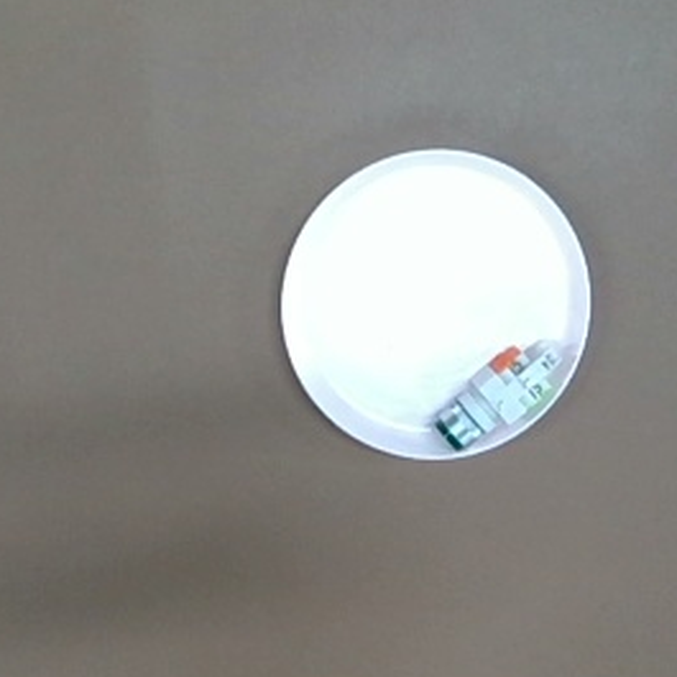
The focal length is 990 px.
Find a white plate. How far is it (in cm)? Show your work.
Position in the image: (438, 259)
Edges: (282, 305), (588, 305)
Size in the image = 588 - 282 = 306 px
Physical size ≈ 18.4 cm
Depth = focal length · physical size / size in the image = 990 · 18.4 / 306 = 59.5 cm
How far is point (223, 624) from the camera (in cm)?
64.9
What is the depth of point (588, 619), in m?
0.647
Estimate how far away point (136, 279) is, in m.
0.604
